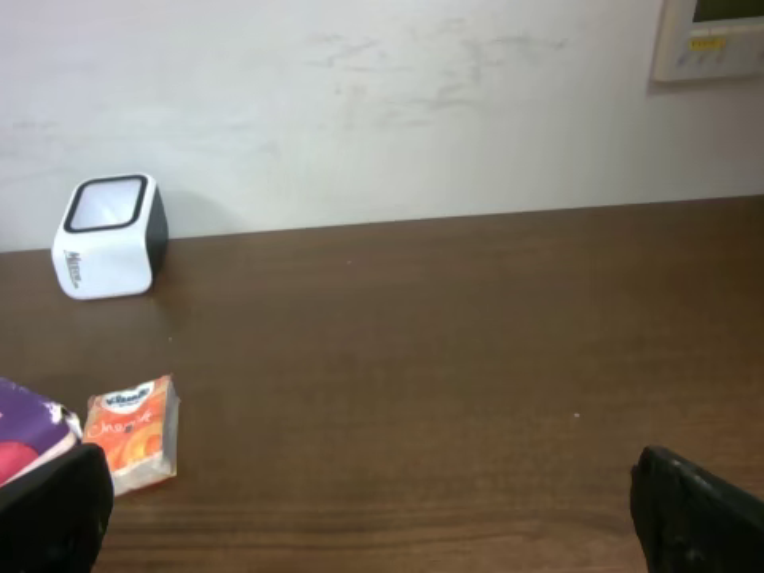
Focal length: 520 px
Input: Tell me how far into the scene the orange box @ (134,414) sits, measured from the camera. Answer in inches.
Output: 13
Input: Tell me the sideways offset of the orange box @ (134,414) relative to the end effector. Answer in inches. Count right as positive.
Output: -6
